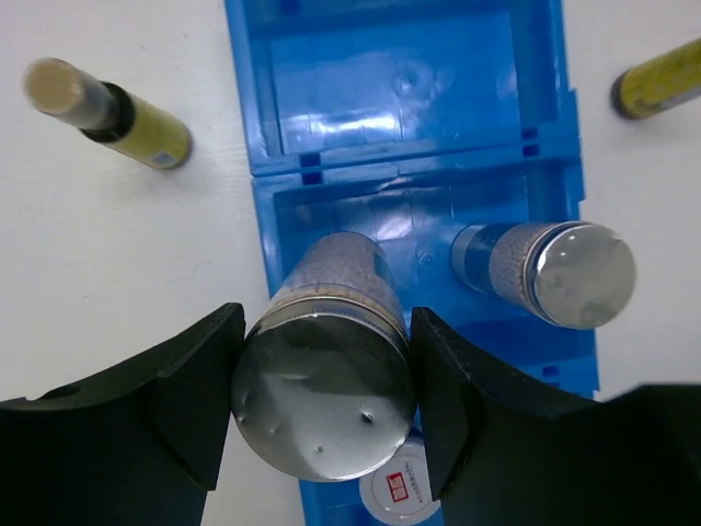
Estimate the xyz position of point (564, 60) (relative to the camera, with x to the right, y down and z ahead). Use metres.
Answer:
(0.165, -0.153, 0.315)

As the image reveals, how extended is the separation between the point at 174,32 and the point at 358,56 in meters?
0.153

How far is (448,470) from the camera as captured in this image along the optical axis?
85 mm

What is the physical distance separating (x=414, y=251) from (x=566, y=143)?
0.149 meters

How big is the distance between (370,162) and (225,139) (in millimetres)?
161

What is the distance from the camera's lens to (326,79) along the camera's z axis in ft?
1.178

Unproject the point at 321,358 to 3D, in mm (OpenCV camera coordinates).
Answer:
(-6, 25, 119)

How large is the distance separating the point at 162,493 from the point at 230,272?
0.301 m

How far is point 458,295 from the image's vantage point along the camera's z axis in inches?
14.96

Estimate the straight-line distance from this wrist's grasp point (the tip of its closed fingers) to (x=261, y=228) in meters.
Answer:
0.125

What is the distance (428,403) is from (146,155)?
0.901 ft

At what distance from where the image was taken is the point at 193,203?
36.6 cm

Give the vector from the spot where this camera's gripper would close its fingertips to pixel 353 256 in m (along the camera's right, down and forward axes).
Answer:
(0.010, -0.021, 0.046)

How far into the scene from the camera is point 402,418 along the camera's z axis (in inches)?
4.67

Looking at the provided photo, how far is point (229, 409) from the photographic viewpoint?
0.400ft

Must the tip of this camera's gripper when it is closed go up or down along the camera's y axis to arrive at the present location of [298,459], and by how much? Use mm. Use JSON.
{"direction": "down", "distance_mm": 38}

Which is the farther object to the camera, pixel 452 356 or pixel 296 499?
pixel 296 499

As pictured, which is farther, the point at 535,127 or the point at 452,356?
the point at 535,127

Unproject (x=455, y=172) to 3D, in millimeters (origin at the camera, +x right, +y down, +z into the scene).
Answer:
(71, -60, 271)

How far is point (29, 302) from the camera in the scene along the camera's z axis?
36.8 centimetres

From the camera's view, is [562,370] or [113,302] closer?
[562,370]

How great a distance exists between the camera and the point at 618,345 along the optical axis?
0.393 meters

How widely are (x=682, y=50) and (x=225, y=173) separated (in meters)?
0.354

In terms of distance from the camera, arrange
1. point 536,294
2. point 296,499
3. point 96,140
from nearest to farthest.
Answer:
1. point 536,294
2. point 96,140
3. point 296,499

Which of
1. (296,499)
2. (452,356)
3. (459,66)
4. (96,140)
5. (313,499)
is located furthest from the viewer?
(296,499)

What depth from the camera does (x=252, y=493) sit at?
15.47 inches

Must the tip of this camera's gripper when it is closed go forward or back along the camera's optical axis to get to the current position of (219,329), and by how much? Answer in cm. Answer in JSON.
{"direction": "back", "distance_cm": 3.3}
